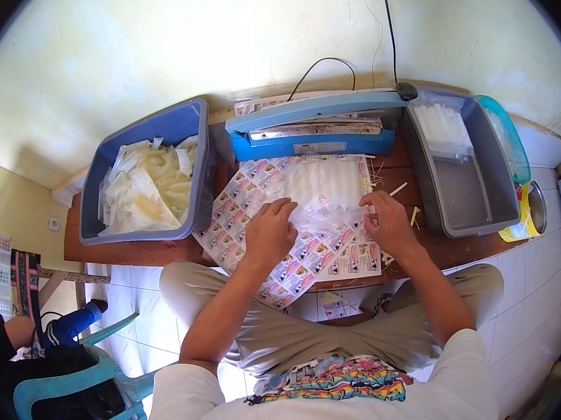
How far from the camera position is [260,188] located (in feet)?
1.705

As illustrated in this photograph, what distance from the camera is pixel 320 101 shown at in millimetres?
381

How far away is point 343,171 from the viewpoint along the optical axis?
479 millimetres

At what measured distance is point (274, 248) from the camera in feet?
1.232

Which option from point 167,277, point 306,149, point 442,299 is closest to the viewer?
point 442,299

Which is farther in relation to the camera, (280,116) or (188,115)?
(188,115)

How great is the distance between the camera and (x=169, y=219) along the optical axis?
18.28 inches

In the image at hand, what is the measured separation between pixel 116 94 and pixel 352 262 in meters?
0.768

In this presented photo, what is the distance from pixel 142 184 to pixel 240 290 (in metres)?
0.396

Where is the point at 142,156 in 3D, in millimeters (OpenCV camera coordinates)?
(-418, -167, 541)

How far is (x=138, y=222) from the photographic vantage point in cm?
45.0

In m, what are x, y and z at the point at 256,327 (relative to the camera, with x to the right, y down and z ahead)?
(-0.051, 0.249, 0.408)

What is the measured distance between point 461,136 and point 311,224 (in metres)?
0.476

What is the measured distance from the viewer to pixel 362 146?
47.1cm

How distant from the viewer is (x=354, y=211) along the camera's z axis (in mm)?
467

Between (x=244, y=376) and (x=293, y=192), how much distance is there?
766 millimetres

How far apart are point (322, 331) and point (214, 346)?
270mm

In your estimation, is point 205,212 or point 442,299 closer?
point 442,299

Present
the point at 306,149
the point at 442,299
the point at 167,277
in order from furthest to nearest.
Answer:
the point at 306,149, the point at 167,277, the point at 442,299

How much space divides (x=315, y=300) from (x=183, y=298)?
0.498m

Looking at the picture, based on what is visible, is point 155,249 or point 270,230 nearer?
point 270,230

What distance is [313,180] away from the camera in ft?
1.588

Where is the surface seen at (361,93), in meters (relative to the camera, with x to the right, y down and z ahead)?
(0.160, -0.232, 0.357)
